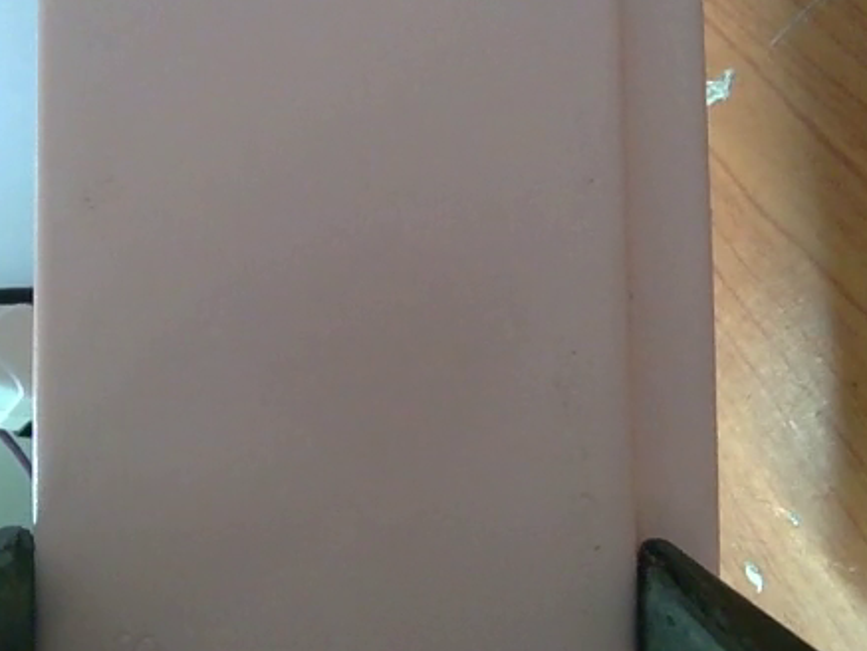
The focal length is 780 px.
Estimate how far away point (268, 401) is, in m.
0.08
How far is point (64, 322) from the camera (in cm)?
8.4
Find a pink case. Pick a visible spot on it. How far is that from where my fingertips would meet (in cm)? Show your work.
Where the fingertips would meet: pixel (334, 564), depth ≈ 9.6 cm
Pink case: pixel (373, 302), depth ≈ 8.3 cm
Forward = object depth - fingertip depth = 8.3 - 9.6 = -1.3 cm
Right of the fingertips ≈ 0.4 cm
Down from the fingertips ≈ -3.2 cm
Total distance = √(forward² + right² + down²) = √((-1.3)² + 0.4² + (-3.2)²) = 3.5 cm
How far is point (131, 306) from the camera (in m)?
0.08
